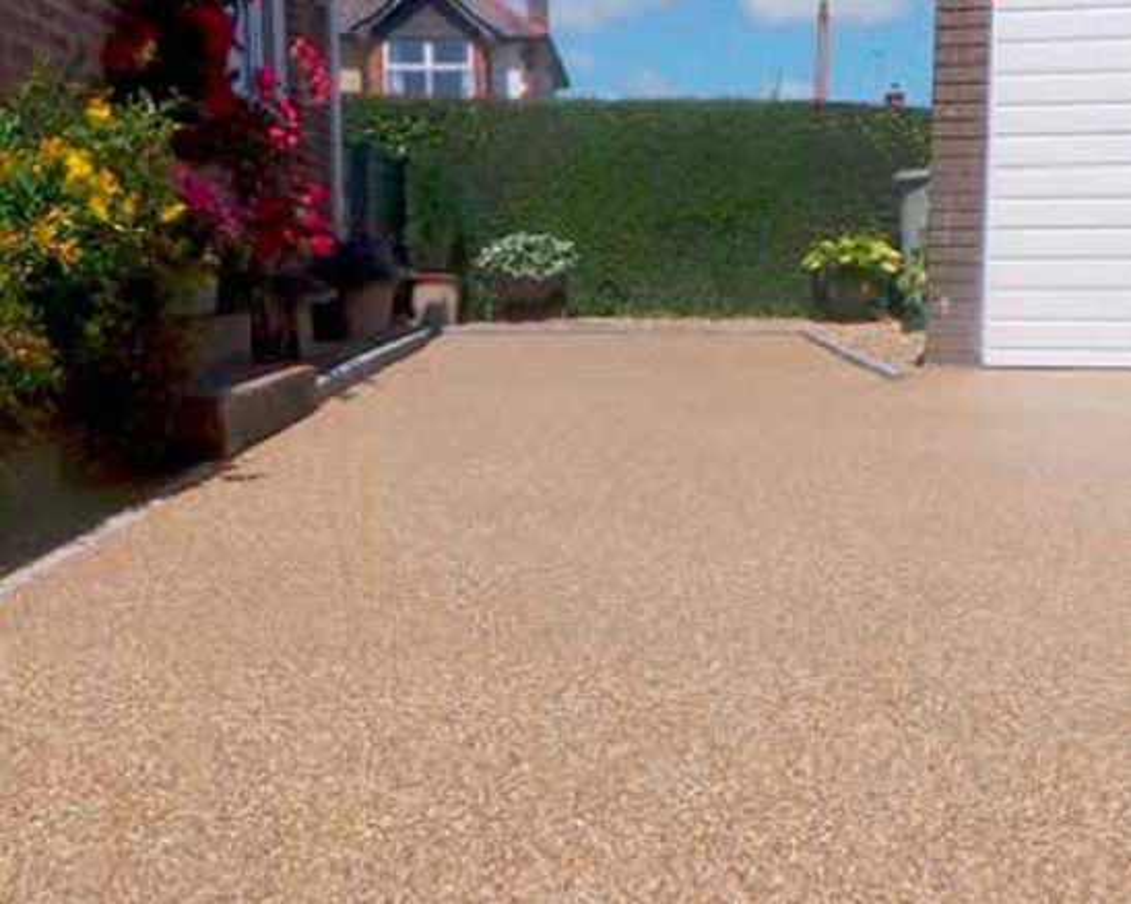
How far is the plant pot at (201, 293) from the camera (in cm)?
767.6
